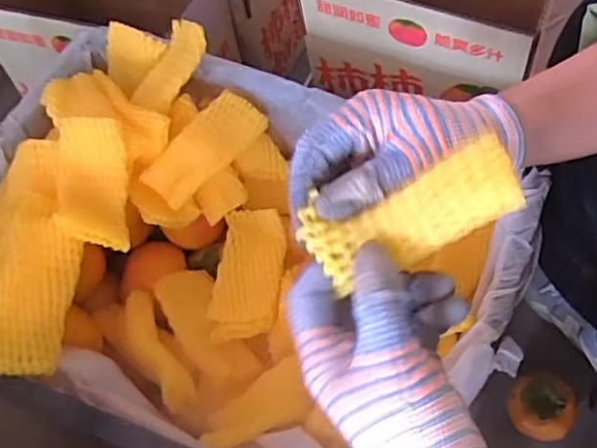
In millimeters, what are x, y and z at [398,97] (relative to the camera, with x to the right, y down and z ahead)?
(56, -70, 324)

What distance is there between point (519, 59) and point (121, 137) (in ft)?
1.24

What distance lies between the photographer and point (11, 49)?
818 millimetres

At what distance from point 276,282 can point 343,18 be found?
0.977ft

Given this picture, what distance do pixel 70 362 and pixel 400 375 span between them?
0.33 metres

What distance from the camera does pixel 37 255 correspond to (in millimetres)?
505

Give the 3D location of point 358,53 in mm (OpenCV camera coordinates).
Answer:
(71, -195, 678)

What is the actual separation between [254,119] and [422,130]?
0.29 m

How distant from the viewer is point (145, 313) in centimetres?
56.0

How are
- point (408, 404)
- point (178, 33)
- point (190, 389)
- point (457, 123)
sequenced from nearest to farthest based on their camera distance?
1. point (408, 404)
2. point (457, 123)
3. point (190, 389)
4. point (178, 33)

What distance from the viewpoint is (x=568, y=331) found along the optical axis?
0.69 m

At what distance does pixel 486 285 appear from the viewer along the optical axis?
48.1 cm

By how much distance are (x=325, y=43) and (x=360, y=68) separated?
0.161 ft

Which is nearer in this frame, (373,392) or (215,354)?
(373,392)

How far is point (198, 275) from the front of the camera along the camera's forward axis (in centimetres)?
59.1

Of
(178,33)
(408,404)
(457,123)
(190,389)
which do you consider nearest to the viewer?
(408,404)

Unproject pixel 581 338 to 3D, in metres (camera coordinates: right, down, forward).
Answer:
(0.340, 0.138, 0.671)

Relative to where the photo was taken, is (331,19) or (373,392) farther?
(331,19)

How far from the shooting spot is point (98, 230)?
50.3 centimetres

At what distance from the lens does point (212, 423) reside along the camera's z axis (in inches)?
20.20

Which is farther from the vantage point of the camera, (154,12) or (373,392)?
(154,12)

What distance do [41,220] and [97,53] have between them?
0.22 metres

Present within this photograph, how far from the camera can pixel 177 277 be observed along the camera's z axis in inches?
22.82
